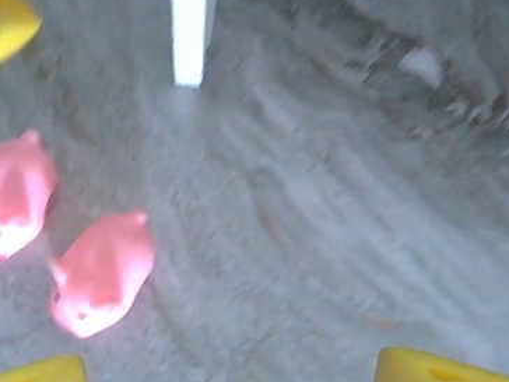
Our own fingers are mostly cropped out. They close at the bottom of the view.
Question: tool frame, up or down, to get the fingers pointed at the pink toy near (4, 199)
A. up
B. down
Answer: B.

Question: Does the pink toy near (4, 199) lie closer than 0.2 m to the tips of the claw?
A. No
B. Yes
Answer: B.

